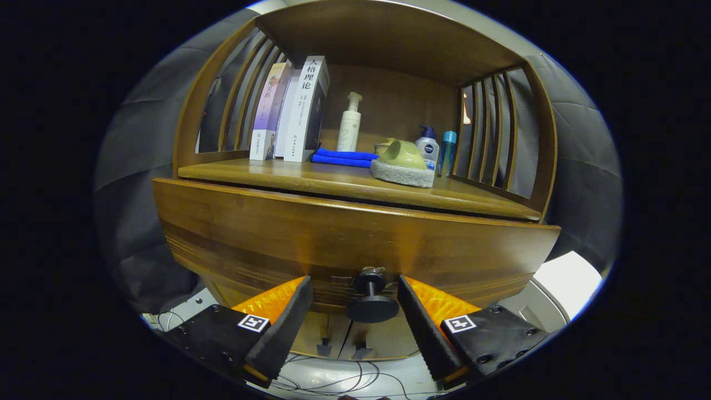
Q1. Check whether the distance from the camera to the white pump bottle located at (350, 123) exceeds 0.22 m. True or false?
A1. True

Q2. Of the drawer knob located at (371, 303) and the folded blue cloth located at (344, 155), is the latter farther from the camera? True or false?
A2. True

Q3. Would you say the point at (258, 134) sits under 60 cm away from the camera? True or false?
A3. True

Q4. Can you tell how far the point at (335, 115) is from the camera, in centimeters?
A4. 43.8 cm

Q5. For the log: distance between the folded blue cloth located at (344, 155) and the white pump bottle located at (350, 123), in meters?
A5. 0.102 m

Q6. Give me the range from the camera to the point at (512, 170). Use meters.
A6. 0.256 m

